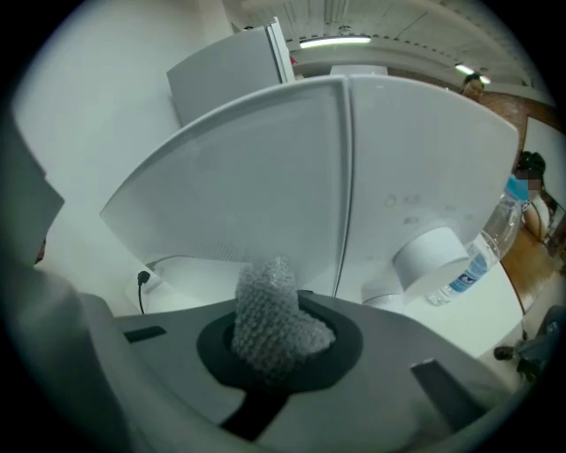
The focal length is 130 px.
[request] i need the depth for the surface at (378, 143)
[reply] 5.7 centimetres
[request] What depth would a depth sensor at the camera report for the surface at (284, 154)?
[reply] 6.7 centimetres
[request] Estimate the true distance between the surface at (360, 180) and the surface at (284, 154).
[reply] 4.6 centimetres
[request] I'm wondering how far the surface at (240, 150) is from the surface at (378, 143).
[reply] 7.6 centimetres
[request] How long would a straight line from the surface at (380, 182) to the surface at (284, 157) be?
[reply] 5.9 centimetres
